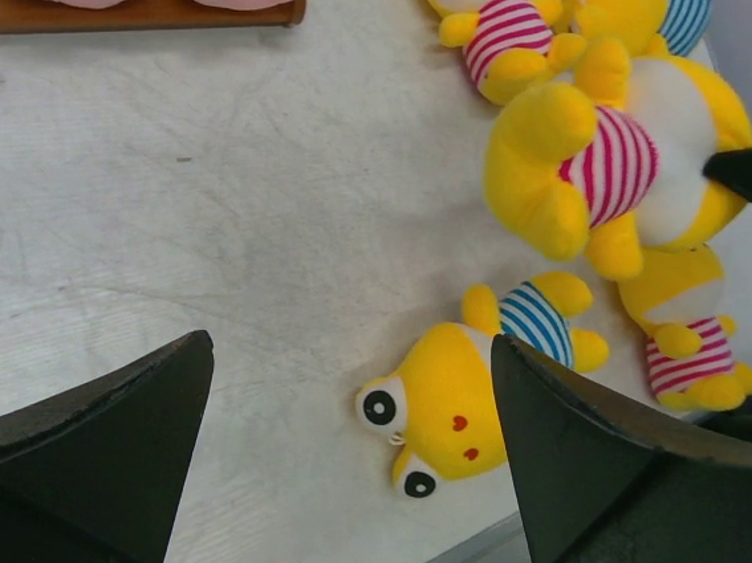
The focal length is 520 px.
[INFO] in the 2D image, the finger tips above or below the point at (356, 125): Below.
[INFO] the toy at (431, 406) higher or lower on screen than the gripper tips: Lower.
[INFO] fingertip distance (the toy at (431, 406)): 0.214 meters.
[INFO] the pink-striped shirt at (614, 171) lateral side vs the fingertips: Right.
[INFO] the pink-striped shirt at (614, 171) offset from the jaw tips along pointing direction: 0.145 meters.
